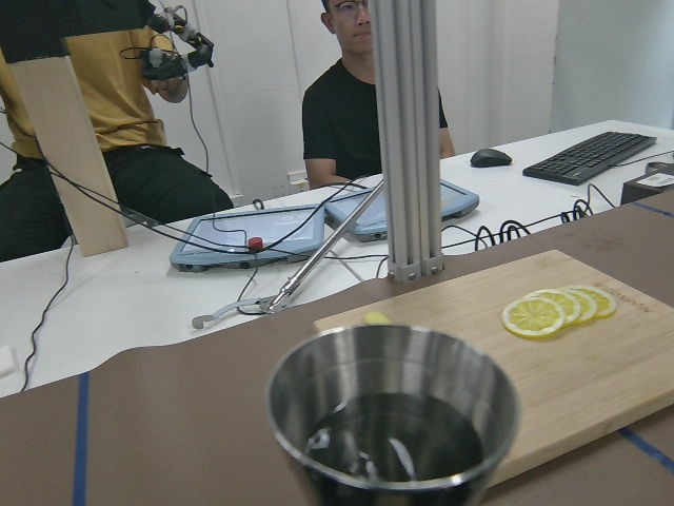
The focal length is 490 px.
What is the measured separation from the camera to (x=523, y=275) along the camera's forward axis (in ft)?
1.859

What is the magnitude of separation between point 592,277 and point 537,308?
10.8cm

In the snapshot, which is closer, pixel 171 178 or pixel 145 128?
pixel 171 178

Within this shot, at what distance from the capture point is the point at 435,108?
53.3 centimetres

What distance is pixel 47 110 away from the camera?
92.7 centimetres

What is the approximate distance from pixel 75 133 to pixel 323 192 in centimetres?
56.0

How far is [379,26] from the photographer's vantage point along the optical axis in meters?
0.481

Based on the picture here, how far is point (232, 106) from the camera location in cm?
232.0

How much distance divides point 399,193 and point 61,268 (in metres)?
0.787

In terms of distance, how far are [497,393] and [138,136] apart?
141.5cm

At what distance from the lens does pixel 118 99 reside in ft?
4.491

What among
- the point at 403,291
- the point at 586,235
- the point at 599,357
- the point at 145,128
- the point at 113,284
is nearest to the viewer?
the point at 599,357

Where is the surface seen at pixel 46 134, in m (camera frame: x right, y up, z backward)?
(-0.560, 0.234, -0.941)

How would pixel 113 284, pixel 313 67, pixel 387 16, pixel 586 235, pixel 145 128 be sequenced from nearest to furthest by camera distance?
pixel 387 16 < pixel 586 235 < pixel 113 284 < pixel 145 128 < pixel 313 67

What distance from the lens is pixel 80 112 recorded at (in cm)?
95.5

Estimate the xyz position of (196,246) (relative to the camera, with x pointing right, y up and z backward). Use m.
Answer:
(-0.275, 0.019, -0.955)

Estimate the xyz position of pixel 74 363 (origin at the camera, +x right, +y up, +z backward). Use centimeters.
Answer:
(-37.9, -15.4, -70.3)

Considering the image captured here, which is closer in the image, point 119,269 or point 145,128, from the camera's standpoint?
point 119,269

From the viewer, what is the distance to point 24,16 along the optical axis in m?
0.852

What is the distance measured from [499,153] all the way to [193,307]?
3.036ft

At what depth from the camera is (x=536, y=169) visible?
3.965 ft

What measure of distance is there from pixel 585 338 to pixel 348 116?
1.178 metres

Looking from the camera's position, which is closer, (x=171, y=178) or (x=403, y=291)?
(x=403, y=291)
